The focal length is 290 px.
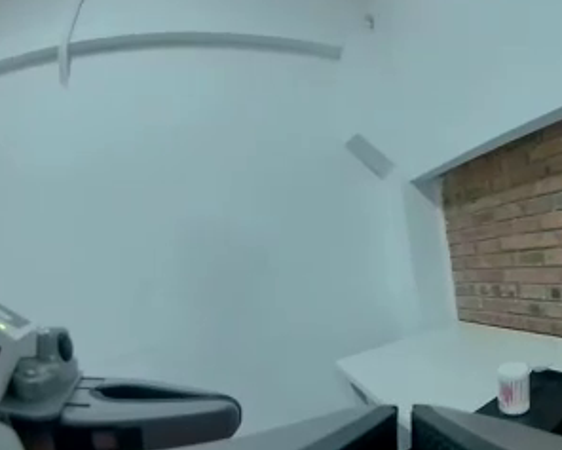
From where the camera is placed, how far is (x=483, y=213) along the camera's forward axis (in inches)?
35.07

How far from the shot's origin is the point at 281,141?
4.094ft

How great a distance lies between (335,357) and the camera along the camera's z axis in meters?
1.10

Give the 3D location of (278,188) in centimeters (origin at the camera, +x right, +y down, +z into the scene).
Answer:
(-1.3, -14.3, 120.8)

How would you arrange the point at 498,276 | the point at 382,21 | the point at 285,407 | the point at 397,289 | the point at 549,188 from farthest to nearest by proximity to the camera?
1. the point at 382,21
2. the point at 397,289
3. the point at 285,407
4. the point at 498,276
5. the point at 549,188

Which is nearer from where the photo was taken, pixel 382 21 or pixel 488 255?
pixel 488 255

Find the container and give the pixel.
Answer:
(513,388)

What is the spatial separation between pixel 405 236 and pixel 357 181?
1.092 feet

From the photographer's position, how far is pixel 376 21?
134.8cm

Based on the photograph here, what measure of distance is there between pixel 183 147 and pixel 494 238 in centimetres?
123.1

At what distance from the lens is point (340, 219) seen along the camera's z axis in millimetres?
1221

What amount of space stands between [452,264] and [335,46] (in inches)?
46.77

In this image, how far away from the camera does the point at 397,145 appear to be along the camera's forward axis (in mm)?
1197

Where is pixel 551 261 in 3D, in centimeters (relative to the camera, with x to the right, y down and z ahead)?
(79.2, 8.4, 59.5)

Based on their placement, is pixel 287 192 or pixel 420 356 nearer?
pixel 420 356

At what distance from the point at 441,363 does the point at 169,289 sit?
0.96m

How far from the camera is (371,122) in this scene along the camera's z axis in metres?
1.30

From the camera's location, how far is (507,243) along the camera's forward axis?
0.77 metres
